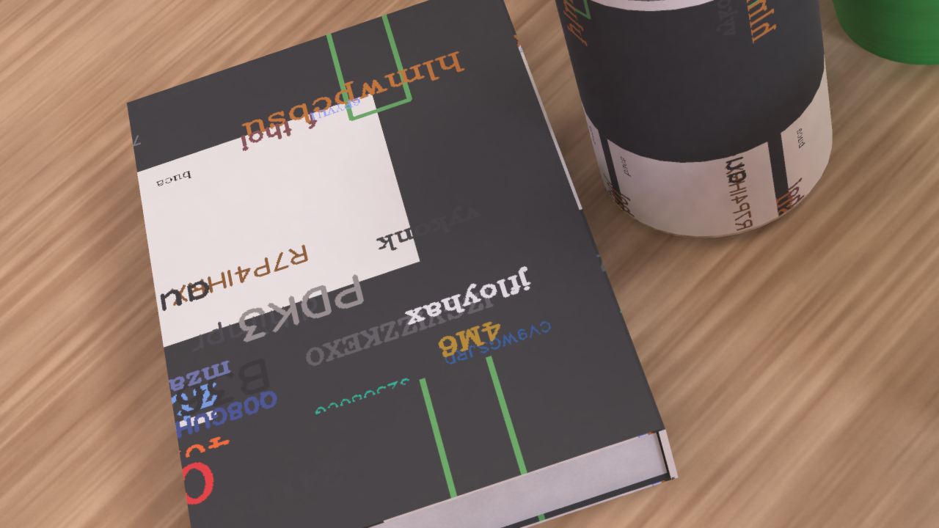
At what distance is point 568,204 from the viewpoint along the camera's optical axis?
53.3 cm

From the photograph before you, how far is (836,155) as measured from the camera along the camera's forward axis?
556 mm

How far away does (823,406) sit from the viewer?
1.644 ft

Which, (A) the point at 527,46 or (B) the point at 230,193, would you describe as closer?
(B) the point at 230,193

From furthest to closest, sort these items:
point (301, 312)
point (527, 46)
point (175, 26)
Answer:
1. point (175, 26)
2. point (527, 46)
3. point (301, 312)

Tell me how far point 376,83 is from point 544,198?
0.082 m

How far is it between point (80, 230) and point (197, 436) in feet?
0.426

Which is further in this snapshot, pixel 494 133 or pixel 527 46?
pixel 527 46

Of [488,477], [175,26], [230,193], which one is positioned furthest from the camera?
[175,26]

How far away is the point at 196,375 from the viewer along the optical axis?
0.526 meters

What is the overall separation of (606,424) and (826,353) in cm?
7.4

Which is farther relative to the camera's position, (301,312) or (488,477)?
(301,312)

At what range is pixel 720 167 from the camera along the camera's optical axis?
0.516 meters

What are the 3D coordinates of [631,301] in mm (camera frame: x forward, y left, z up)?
(539, -49, -11)

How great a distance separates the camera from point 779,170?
52.5 cm

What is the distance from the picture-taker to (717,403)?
0.510 metres

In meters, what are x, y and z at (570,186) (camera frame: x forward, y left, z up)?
(0.538, -0.031, 0.023)

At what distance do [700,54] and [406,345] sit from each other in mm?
119

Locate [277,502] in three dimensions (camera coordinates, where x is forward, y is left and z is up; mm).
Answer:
(491, 53, -66)

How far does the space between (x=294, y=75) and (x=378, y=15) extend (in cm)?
6.1

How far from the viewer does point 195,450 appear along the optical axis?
0.509 metres

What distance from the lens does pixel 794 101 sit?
510mm

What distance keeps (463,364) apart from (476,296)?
0.95 inches
